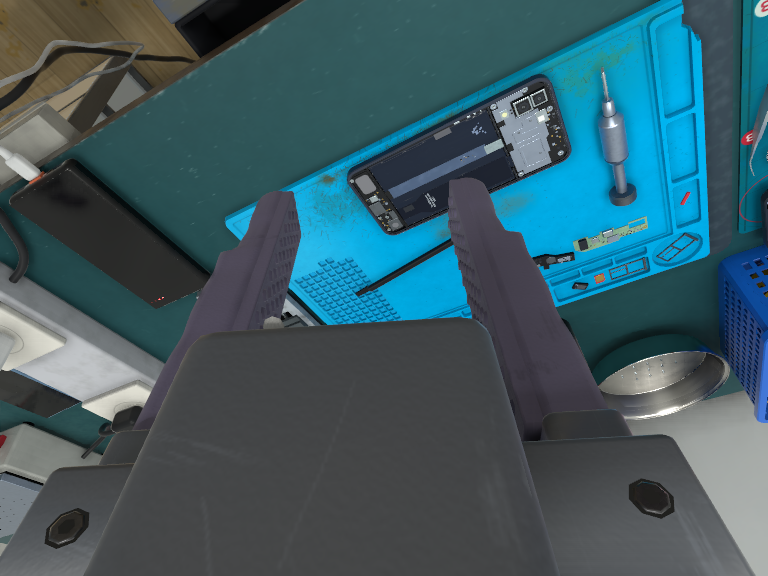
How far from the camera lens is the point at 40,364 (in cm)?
49.6

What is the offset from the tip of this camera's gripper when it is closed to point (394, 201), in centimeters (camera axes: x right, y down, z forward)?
(1.2, -4.1, 22.6)

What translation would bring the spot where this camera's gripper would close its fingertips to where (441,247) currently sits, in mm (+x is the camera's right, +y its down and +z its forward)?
(54, -9, 268)

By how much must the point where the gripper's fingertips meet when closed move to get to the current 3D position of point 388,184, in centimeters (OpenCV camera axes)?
(0.7, -5.2, 21.3)

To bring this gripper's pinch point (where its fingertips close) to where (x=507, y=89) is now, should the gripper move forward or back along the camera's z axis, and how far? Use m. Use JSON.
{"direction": "forward", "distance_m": 0.166}

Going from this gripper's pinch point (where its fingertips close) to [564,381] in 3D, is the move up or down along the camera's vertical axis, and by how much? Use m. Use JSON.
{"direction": "down", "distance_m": 0.042}

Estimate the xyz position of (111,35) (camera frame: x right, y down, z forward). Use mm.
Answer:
(-551, -510, 1011)

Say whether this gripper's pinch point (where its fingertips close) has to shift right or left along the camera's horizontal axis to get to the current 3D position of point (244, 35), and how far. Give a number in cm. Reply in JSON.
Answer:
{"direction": "left", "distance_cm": 8.3}

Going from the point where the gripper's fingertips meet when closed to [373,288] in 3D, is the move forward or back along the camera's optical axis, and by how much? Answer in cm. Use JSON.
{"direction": "forward", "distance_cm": 30.2}

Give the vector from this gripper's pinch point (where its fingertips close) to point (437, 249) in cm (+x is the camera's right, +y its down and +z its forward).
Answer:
(5.0, -0.7, 26.9)

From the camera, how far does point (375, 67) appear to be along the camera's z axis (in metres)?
0.324

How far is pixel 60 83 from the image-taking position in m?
1.077

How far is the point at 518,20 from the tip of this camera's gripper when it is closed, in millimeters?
215

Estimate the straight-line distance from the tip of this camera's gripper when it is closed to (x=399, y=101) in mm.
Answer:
203

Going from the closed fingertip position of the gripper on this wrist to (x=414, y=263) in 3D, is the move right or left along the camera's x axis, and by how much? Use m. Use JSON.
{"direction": "right", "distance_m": 0.031}

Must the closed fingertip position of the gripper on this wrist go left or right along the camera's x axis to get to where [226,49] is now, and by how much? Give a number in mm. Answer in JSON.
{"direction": "left", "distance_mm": 94}

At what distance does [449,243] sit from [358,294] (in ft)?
0.342

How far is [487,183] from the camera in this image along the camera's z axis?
0.383 meters
